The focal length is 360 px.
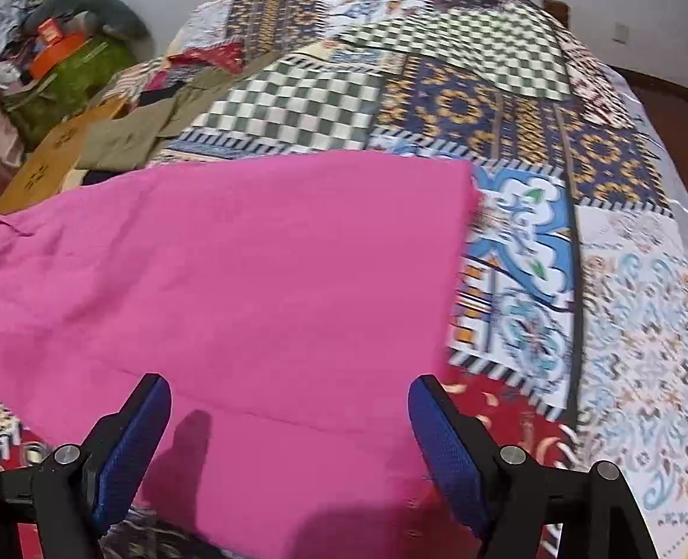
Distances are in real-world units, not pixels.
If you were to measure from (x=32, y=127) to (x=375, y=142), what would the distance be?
73.59 inches

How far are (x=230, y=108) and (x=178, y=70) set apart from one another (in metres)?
0.399

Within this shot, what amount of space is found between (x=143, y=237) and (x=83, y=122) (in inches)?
32.42

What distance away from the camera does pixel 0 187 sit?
1.093 metres

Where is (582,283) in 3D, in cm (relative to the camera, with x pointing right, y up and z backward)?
(15.9, -0.2, -20.5)

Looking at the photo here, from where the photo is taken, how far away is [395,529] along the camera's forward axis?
98mm

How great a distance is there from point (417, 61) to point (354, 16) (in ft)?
1.028

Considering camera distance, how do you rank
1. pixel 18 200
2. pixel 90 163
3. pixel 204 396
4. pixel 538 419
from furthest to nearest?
pixel 18 200, pixel 90 163, pixel 538 419, pixel 204 396

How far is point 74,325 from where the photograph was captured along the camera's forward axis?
0.143 m

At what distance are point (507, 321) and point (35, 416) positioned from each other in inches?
9.38

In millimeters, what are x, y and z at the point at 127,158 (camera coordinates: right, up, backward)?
(-294, 173, -424)

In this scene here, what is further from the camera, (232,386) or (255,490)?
(232,386)

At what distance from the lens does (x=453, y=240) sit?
0.191 metres

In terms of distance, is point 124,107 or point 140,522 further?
point 124,107

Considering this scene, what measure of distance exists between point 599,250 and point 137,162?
514 mm

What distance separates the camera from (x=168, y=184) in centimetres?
20.0

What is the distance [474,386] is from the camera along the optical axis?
150mm

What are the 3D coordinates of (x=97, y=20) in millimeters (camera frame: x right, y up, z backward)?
(-1026, 1178, -1032)

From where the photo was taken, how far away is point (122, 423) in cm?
7.4

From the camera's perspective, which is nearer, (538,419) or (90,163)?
(538,419)

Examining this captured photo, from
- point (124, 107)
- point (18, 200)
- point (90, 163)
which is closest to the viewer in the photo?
point (90, 163)

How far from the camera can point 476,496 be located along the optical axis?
66 millimetres

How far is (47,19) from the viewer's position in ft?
2.875
